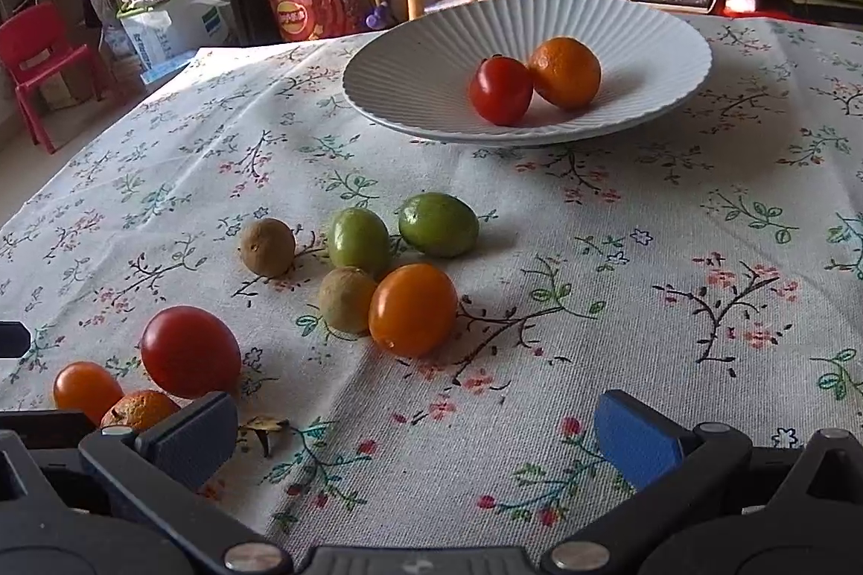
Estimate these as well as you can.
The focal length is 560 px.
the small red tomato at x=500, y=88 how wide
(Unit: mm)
32 mm
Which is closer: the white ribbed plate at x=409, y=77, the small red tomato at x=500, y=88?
the small red tomato
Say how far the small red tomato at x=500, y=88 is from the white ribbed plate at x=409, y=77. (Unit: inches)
2.7 in
